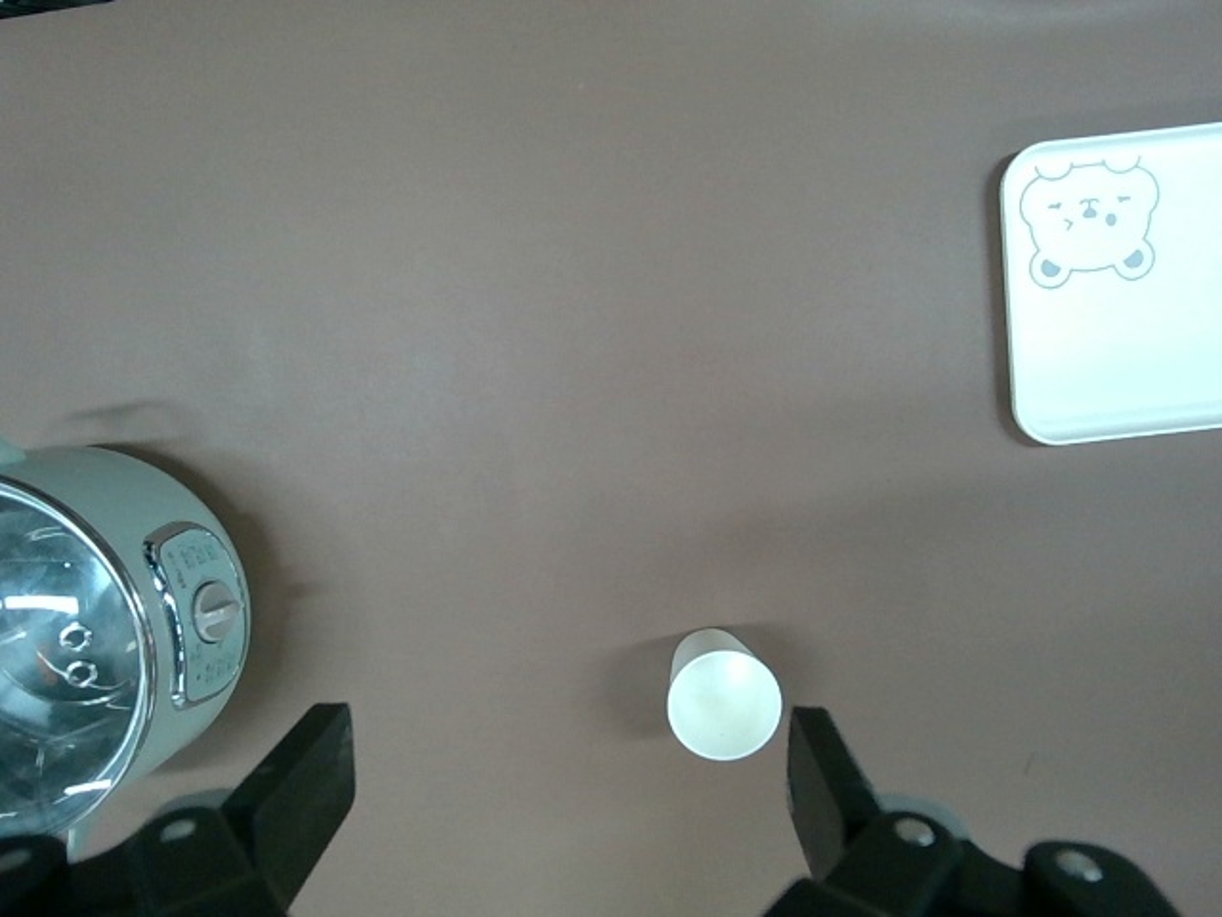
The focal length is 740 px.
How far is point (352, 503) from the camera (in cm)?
57.0
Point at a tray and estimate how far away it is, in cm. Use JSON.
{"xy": [1110, 218], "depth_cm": 54.4}
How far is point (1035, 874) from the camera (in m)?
0.097
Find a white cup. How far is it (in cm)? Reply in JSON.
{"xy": [722, 702], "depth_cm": 50.6}
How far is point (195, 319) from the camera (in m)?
0.558
